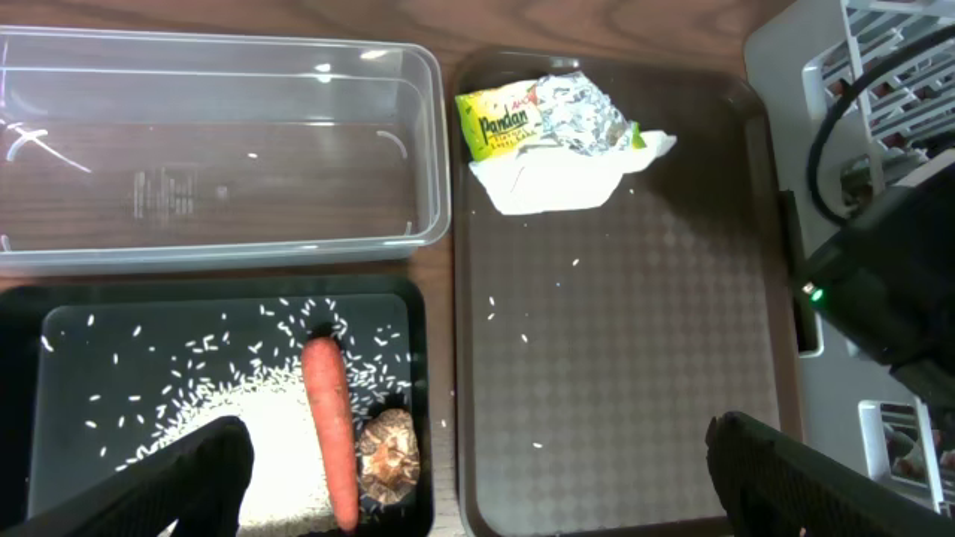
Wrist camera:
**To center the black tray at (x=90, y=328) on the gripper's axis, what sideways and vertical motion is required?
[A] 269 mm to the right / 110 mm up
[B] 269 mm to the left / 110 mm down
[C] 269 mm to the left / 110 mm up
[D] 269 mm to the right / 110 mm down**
[B] 269 mm to the left / 110 mm down

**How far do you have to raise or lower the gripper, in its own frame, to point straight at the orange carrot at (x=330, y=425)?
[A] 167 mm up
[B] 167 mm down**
[B] 167 mm down

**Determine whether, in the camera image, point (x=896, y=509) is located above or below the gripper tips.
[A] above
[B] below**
[B] below

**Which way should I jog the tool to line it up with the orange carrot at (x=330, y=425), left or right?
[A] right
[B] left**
[B] left

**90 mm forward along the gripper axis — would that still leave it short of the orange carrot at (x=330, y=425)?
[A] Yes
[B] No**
[A] Yes

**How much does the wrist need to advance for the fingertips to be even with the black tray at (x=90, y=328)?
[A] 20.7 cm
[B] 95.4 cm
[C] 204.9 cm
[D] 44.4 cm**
[A] 20.7 cm

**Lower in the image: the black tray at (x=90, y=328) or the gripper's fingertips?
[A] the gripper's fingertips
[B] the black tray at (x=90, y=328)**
[A] the gripper's fingertips

